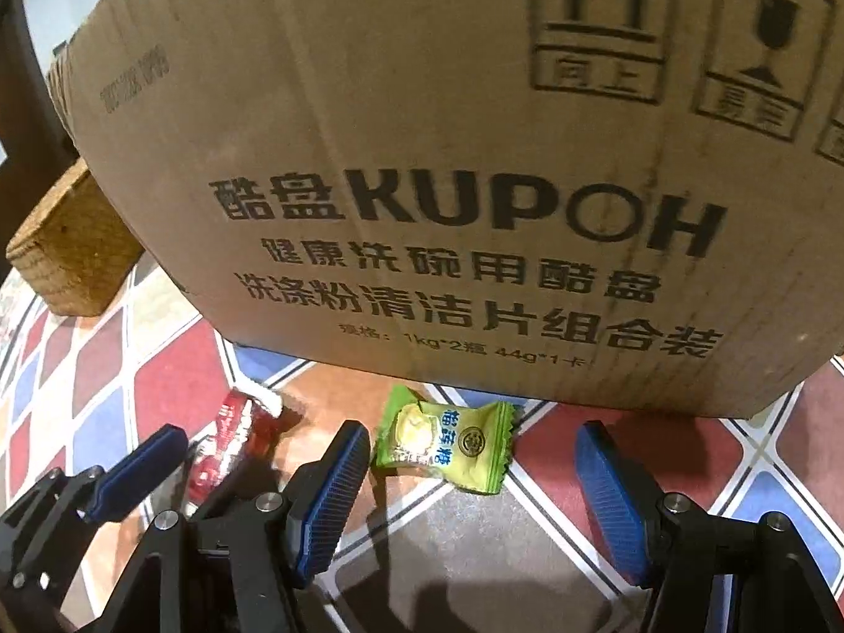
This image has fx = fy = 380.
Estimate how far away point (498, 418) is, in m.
0.125
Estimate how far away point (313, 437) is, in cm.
13.1
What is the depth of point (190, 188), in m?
0.070
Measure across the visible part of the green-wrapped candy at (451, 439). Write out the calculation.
Real size ≈ 4.6 cm
Opposite edges: (379, 425), (511, 452)
Apparent size = √((511 − 379)² + (452 − 425)²) = 135 px
